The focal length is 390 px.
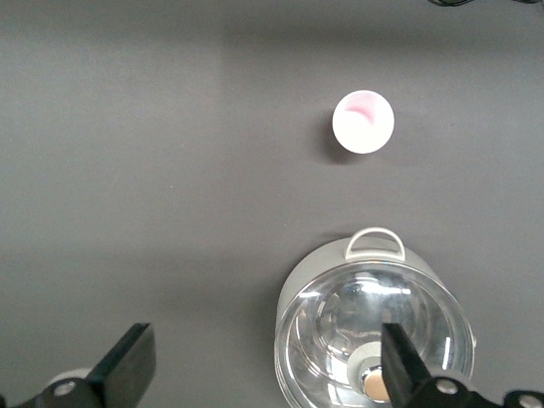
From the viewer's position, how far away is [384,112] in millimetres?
487

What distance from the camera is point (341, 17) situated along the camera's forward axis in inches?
21.33

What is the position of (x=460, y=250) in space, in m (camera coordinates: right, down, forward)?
(0.284, 0.070, 0.569)

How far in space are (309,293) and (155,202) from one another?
0.918 feet

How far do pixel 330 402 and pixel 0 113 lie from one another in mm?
639

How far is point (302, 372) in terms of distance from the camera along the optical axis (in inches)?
20.46

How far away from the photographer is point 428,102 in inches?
21.52

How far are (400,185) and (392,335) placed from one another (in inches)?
18.06

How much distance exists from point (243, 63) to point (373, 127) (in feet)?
0.684

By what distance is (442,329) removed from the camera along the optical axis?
1.605 feet

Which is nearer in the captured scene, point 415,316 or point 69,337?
point 415,316

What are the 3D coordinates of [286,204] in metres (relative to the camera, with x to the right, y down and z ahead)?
(0.022, 0.001, 0.580)

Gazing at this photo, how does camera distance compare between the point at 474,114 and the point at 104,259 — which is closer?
the point at 474,114

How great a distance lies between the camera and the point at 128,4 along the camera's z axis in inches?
22.08

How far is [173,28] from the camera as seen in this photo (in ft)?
1.838

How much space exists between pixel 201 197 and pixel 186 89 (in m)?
0.160

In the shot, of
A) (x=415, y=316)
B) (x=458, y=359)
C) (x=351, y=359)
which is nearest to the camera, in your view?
(x=351, y=359)

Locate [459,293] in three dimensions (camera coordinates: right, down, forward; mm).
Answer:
(287, 137, 577)

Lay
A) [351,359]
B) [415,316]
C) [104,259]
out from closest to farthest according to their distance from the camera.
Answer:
[351,359] < [415,316] < [104,259]

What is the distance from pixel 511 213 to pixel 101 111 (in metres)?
0.631

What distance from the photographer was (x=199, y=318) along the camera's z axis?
61.3cm

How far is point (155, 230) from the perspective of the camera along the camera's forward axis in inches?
23.63

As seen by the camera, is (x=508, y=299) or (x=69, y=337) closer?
(x=508, y=299)
